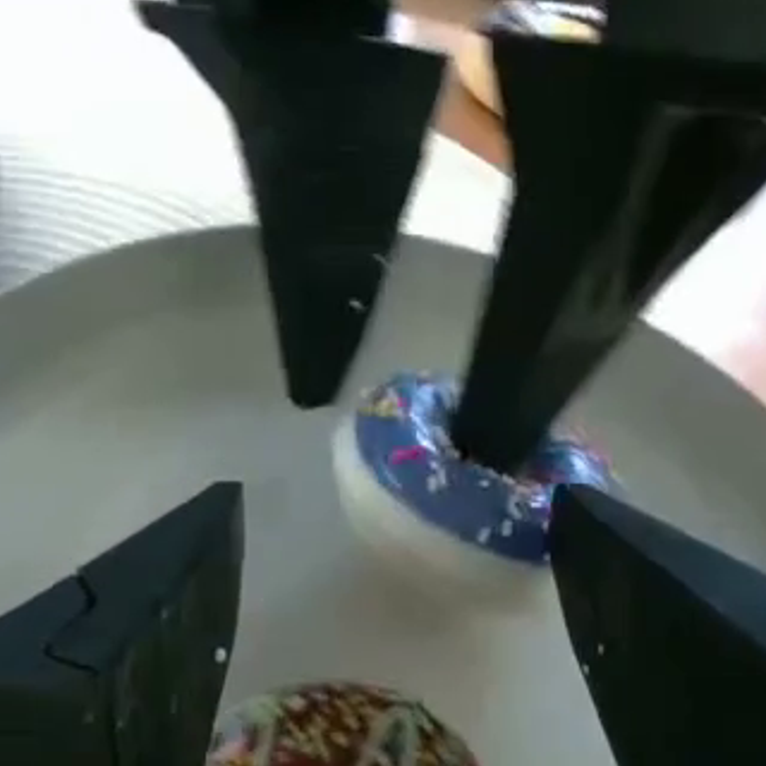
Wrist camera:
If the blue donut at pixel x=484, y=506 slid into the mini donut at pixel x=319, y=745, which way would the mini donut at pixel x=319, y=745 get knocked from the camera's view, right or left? left
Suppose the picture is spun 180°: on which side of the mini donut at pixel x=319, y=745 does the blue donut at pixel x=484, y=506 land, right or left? left
